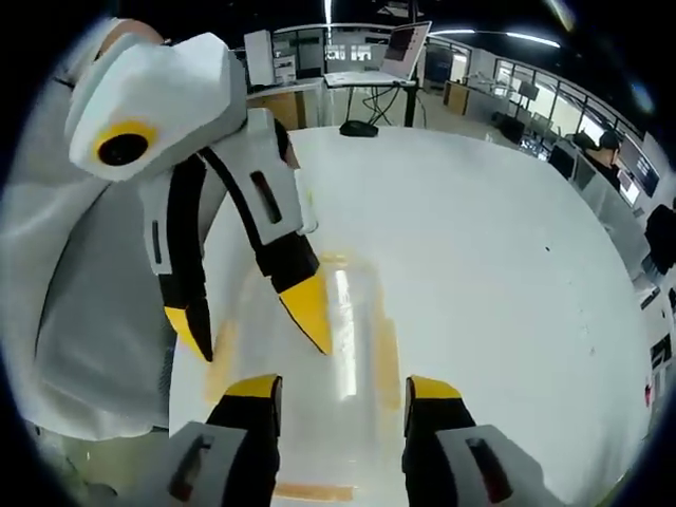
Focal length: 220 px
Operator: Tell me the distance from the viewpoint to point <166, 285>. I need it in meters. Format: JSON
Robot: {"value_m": 0.109}
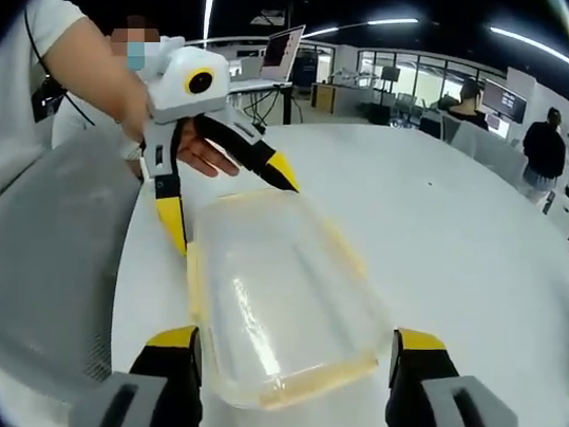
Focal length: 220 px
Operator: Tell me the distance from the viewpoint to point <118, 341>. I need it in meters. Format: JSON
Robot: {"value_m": 0.145}
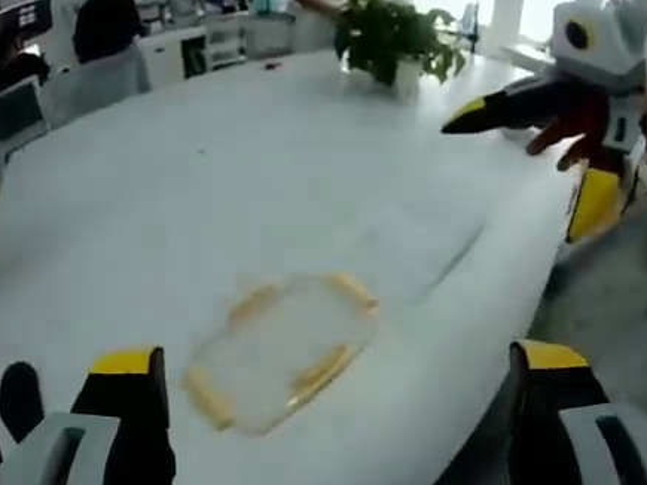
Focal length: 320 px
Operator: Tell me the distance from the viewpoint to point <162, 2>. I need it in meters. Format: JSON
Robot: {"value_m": 2.846}
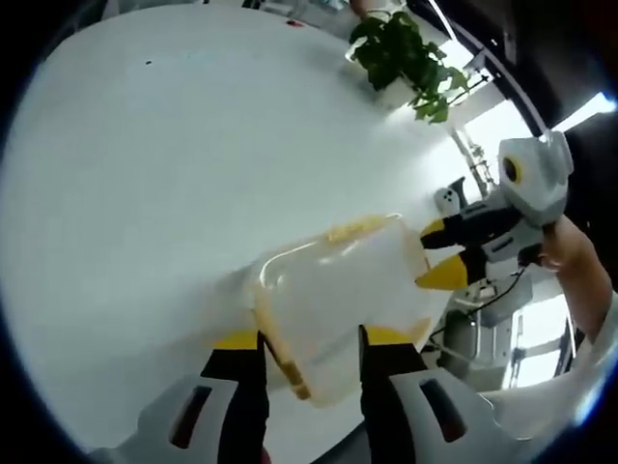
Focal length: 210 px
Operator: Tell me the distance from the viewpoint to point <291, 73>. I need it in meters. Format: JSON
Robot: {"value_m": 0.314}
